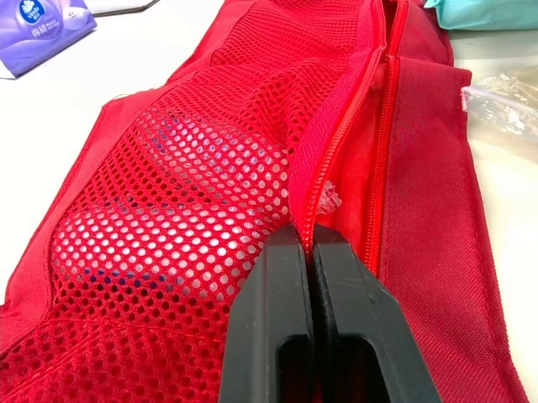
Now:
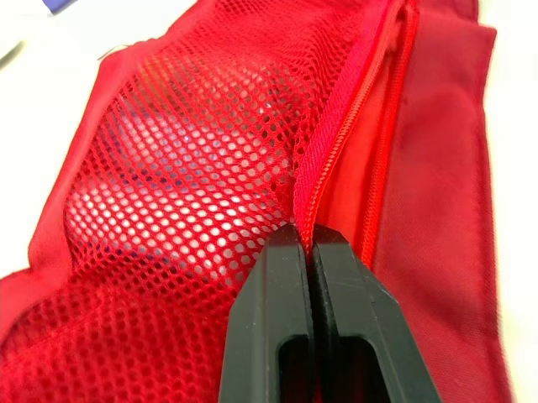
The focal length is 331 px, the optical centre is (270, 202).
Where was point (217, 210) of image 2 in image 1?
moved
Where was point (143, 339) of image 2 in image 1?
moved
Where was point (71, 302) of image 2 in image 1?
moved
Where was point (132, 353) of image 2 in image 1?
moved
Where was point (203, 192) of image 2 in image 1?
moved
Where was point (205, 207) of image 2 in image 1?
moved
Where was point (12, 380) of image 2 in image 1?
out of view
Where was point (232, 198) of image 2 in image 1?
moved
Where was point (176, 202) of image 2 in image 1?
moved
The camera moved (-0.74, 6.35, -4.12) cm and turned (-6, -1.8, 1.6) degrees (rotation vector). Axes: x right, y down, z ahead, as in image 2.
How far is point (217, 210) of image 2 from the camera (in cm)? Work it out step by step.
Match in image 1: it moved, so can't triangulate
Depth ≈ 10.0 cm
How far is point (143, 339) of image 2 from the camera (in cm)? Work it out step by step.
Match in image 1: it moved, so can't triangulate
Depth ≈ 8.8 cm
